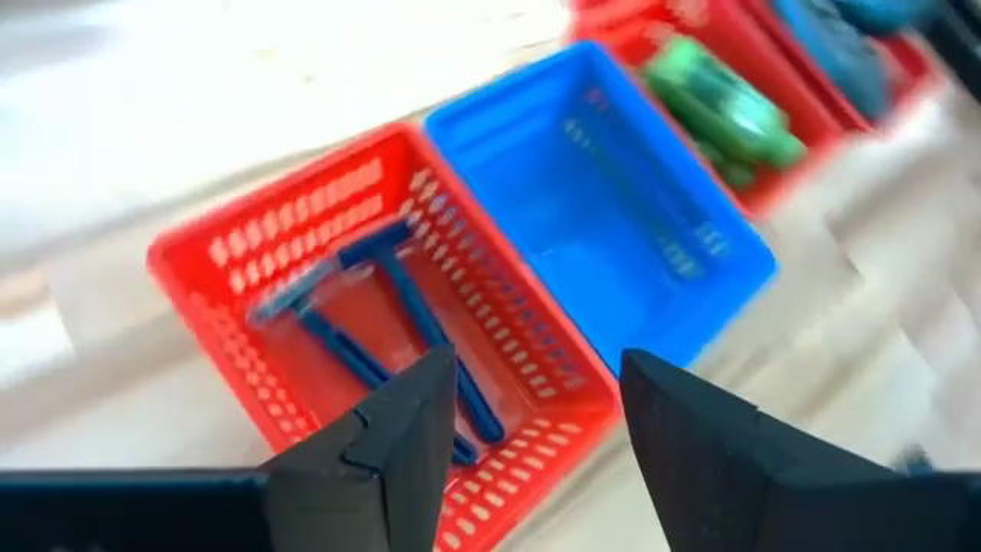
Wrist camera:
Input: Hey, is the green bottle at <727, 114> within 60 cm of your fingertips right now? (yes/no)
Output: yes
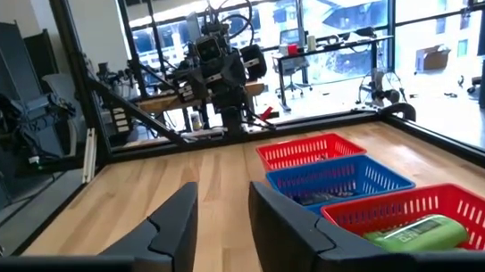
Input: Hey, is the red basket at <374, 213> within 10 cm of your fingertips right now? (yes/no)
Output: no
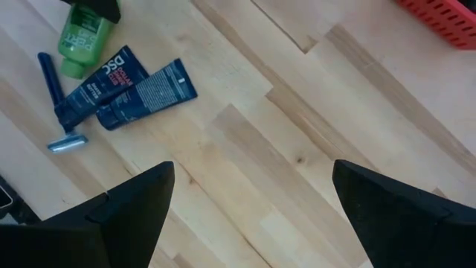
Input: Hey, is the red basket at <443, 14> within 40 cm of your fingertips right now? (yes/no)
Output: yes
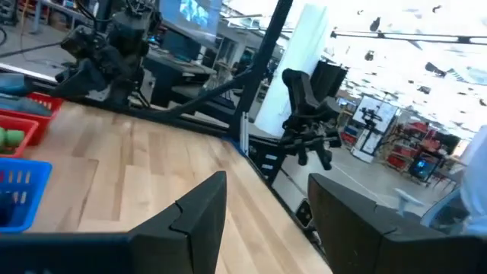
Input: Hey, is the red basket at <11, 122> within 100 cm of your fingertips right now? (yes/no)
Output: yes
